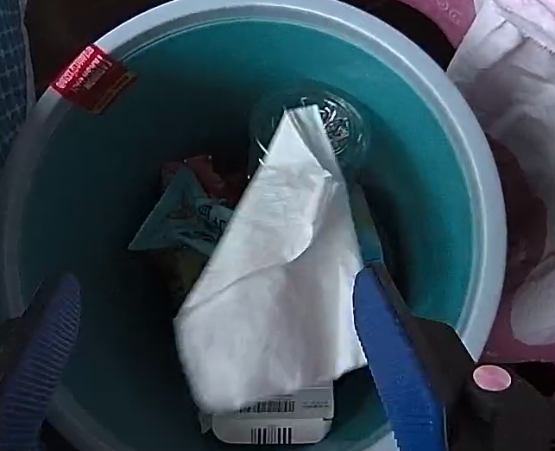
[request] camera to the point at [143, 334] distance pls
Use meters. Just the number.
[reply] 0.329
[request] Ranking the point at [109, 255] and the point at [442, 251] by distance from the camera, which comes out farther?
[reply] point at [109, 255]
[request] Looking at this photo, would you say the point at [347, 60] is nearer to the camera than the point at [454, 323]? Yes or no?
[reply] No
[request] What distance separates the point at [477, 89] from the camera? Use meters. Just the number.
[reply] 0.314
